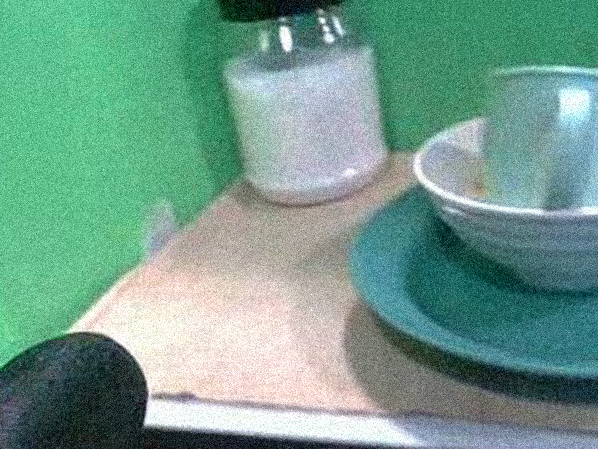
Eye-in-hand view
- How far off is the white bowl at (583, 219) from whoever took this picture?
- roughly 32.1 centimetres
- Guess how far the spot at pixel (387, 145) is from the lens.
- roughly 61.1 centimetres
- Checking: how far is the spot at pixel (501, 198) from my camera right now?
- roughly 35.1 centimetres
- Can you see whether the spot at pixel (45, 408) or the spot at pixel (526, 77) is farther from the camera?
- the spot at pixel (526, 77)
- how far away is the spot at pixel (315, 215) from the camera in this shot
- roughly 52.2 centimetres
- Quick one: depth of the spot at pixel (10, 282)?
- roughly 40.6 centimetres
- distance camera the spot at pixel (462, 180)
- roughly 40.9 centimetres
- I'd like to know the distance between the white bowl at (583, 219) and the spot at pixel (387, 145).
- roughly 29.9 centimetres
